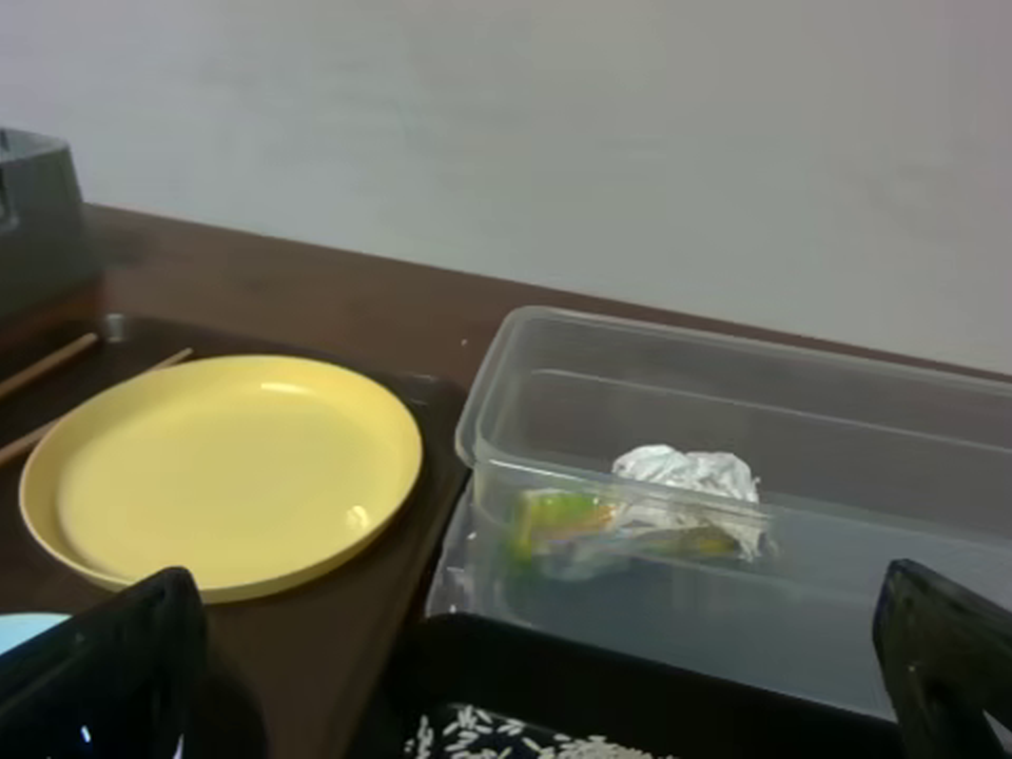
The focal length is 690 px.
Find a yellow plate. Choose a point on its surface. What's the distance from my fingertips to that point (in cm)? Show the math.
Where the fingertips would meet: pixel (523, 627), depth ~ 9.5 cm
Yellow plate: pixel (228, 471), depth ~ 35.9 cm
Ahead = object depth - fingertip depth = 35.9 - 9.5 = 26.4 cm
Right of the fingertips ~ -15.6 cm
Down from the fingertips ~ 1.5 cm
Total distance = sqrt(ahead**2 + right**2 + down**2) = sqrt(26.4**2 + (-15.6)**2 + 1.5**2) = 30.7 cm
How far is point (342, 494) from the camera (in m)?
0.35
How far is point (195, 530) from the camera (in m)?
0.32
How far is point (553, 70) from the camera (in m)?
0.54
